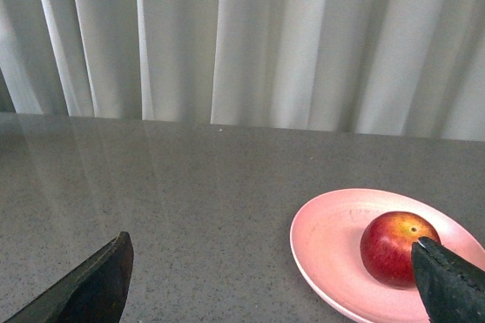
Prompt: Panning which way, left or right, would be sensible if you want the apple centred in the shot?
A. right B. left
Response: A

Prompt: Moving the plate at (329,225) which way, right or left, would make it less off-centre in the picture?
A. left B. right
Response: A

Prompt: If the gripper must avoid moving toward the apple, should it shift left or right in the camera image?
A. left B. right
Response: A

